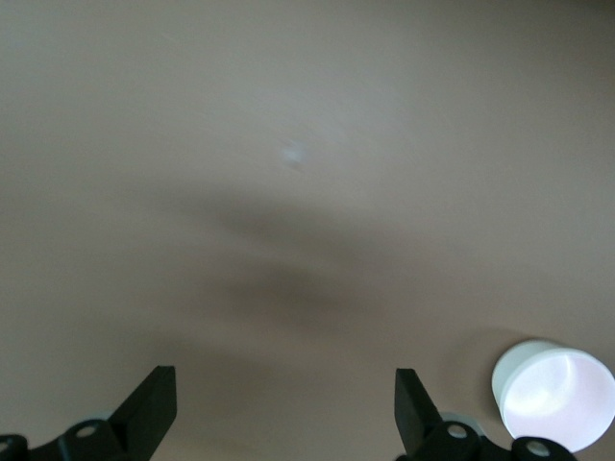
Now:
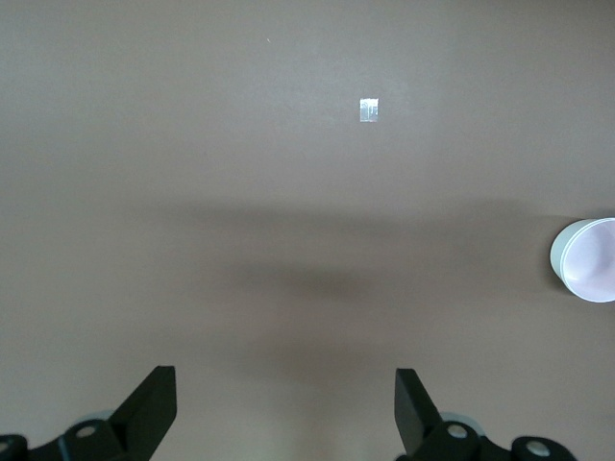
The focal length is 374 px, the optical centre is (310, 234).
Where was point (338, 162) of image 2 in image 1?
[244, 216]
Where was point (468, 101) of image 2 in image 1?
[420, 170]
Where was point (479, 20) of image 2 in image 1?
[448, 73]
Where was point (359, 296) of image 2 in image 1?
[250, 385]
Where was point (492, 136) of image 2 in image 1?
[443, 219]
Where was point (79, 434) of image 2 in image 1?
on the gripper
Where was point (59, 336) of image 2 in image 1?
out of view
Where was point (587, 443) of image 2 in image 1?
out of view
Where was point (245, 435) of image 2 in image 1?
out of view
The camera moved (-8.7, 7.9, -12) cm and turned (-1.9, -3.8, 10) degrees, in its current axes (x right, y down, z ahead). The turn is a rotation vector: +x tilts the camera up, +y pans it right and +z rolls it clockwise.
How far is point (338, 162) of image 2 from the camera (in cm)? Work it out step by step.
In image 1: (244, 216)
Lens distortion: small
Without the rotation = (244, 216) rotated by (1.9, 3.8, -10) degrees = (266, 213)
Shift in x = 266 - 338 = -72 px
Pixels from centre = 266 - 310 = -44 px
Depth = (focal length * move right - pixels from centre * move ahead) / shift = (374 * (-8.7) - (-44) * (-12)) / (-72) = (-3253.8 - 528) / (-72) = -3781.8 / (-72) = 52.5 cm
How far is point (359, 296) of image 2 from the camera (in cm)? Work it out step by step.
In image 1: (250, 385)
Lens distortion: small
Without the rotation = (250, 385) rotated by (1.9, 3.8, -10) degrees = (301, 376)
Shift in y = 376 - 296 = 80 px
Pixels from centre = 376 - 234 = 142 px
Depth = (focal length * move down - pixels from centre * move ahead) / shift = (374 * 7.9 - 142 * (-12)) / 80 = (2954.6 - (-1704)) / 80 = 4658.6 / 80 = 58.2 cm
